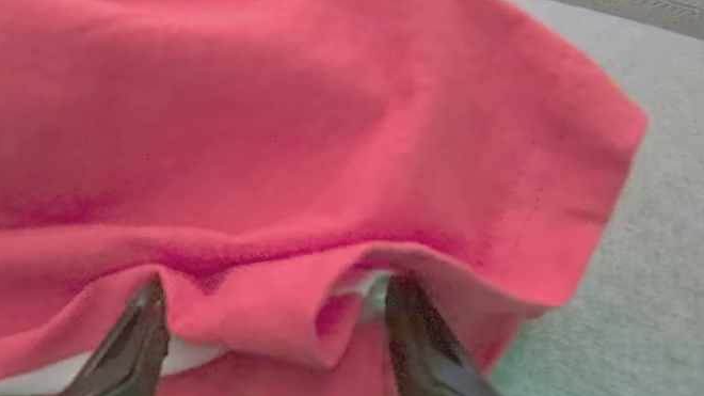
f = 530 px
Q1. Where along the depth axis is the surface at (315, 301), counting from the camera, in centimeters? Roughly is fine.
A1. ~8 centimeters

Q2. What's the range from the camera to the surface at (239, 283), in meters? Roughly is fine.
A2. ~0.09 meters

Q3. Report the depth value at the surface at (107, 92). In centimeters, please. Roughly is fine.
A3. ~10 centimeters

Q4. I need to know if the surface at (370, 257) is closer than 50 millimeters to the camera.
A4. Nope

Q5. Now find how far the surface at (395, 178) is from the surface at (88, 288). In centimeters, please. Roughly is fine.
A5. ~6 centimeters

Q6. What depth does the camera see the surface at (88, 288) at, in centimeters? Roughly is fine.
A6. ~10 centimeters

